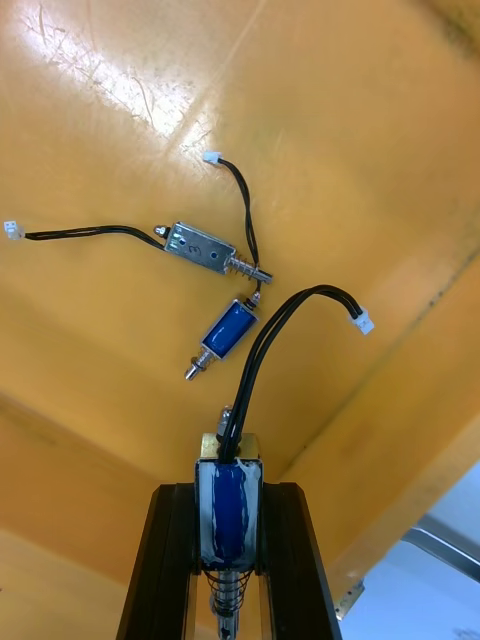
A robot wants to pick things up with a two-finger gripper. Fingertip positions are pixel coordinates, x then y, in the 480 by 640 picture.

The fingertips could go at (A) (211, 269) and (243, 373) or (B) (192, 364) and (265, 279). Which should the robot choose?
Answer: B

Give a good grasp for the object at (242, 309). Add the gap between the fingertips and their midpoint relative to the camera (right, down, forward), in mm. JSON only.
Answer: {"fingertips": [[198, 302], [258, 344]], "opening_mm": 38, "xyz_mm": [-1, 7, 199]}

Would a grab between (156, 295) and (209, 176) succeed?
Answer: Yes

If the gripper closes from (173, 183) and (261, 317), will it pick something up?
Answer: No

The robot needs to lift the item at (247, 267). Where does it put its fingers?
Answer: [[157, 283], [256, 219]]

